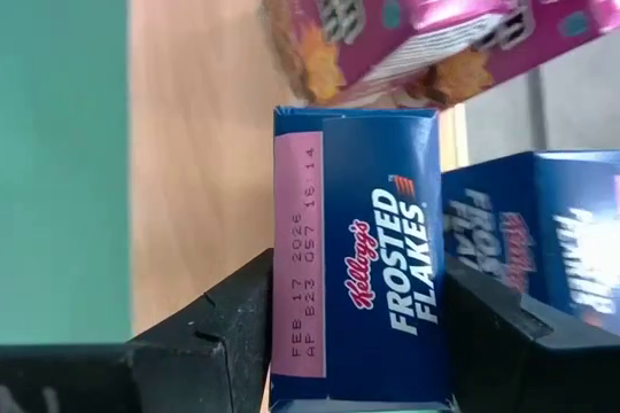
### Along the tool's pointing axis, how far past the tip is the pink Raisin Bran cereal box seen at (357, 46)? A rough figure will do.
0.04 m

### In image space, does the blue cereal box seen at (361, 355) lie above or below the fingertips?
below

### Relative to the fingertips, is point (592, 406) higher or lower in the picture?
lower

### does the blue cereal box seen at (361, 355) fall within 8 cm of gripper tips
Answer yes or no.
yes

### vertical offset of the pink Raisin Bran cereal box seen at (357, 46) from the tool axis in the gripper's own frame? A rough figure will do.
up by 0.06 m

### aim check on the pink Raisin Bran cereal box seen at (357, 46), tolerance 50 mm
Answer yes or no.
no

